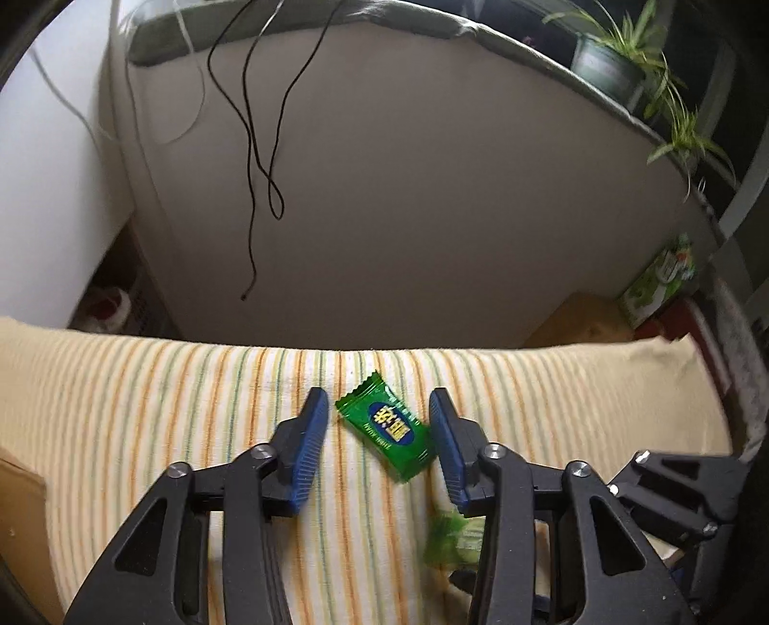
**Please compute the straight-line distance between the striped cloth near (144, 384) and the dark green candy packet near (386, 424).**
They're about 11.6 cm apart.

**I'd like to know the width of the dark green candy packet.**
My estimate is 2.1 cm.

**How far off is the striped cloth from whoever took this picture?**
Around 10.6 cm.

